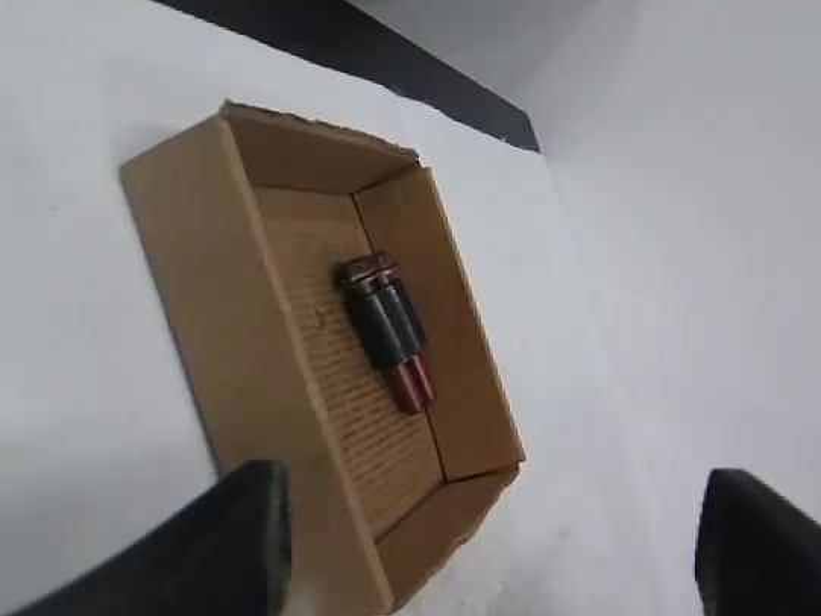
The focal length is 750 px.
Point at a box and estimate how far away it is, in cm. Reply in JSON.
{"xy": [172, 249], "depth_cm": 21.6}
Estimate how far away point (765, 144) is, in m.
0.749
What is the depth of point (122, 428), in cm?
20.5
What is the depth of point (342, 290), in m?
0.320
